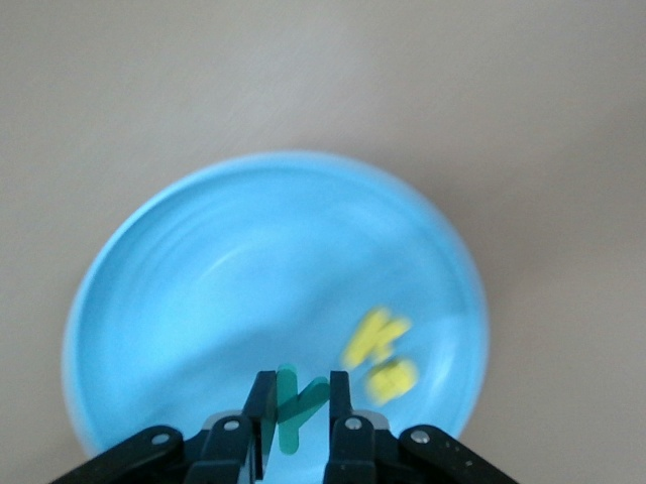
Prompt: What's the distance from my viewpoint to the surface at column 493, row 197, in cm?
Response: Somewhere near 21.6 centimeters.

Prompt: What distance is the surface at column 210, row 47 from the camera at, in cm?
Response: The depth is 18.5 centimeters.

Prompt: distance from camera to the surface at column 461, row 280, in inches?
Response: The surface at column 461, row 280 sits about 7.9 inches away.

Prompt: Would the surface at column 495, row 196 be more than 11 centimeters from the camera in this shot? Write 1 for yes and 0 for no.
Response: 1

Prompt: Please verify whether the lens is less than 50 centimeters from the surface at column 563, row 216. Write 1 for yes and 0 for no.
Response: 1

